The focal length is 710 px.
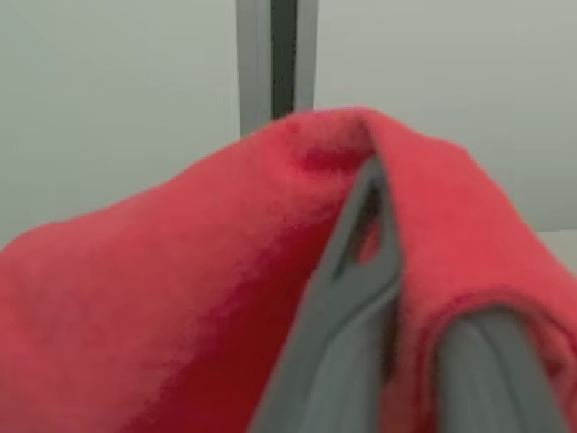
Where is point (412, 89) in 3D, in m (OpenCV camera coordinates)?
(0.129, -0.134, 0.723)

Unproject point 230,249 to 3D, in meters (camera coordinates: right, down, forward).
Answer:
(-0.009, 0.005, 0.112)

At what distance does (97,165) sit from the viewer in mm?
741

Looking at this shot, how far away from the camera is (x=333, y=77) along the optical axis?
0.707 metres

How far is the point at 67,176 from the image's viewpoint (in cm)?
74.6

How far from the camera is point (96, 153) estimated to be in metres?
0.734

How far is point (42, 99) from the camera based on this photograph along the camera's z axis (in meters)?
0.688

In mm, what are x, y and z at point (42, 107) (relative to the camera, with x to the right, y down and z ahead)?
(-227, -103, 694)

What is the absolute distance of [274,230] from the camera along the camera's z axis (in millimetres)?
109

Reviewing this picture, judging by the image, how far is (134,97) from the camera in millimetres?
698

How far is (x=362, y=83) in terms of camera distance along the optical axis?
28.14 inches

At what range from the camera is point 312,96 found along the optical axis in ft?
2.355
